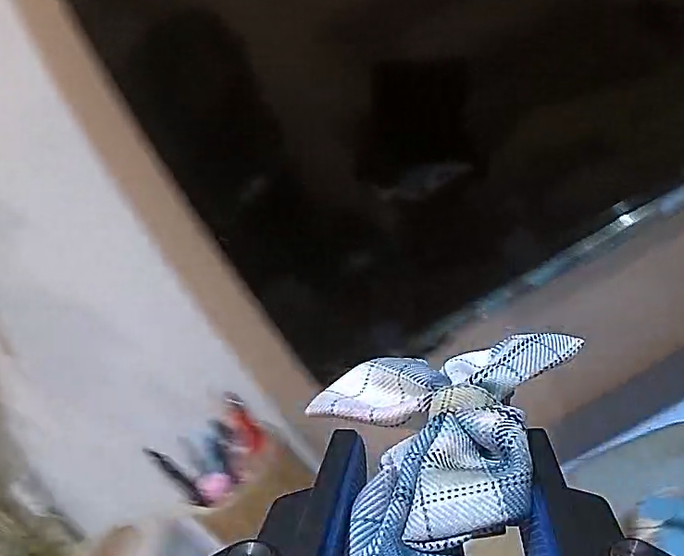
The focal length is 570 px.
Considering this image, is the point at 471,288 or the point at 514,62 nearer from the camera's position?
the point at 514,62

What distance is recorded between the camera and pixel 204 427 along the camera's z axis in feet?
1.503

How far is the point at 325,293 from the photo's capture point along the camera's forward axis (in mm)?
278

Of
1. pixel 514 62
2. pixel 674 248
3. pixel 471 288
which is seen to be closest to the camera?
pixel 514 62

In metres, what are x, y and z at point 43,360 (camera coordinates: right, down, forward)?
(-0.263, 0.068, 0.447)

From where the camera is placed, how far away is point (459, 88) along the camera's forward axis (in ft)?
0.782

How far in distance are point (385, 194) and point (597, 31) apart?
0.404ft

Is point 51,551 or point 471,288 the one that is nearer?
point 471,288

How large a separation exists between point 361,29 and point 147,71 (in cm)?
10.4

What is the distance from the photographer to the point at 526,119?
239 millimetres

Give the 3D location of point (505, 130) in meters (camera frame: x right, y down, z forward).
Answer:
(0.071, -0.066, 0.242)

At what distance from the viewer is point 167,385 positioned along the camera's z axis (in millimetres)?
448

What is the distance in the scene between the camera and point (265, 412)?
436 millimetres

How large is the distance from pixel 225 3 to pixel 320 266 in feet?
0.438

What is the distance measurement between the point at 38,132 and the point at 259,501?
31.1 centimetres

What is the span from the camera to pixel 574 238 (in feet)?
0.829

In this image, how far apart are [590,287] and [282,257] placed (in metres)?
0.228

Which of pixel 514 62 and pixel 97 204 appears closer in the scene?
pixel 514 62

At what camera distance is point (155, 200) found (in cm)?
39.1

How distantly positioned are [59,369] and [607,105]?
0.452 metres

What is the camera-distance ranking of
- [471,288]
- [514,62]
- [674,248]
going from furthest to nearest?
[674,248] > [471,288] > [514,62]

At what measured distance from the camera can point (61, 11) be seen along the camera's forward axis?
34.5cm

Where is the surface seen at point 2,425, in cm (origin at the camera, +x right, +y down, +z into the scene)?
(-32.9, 13.3, 46.2)
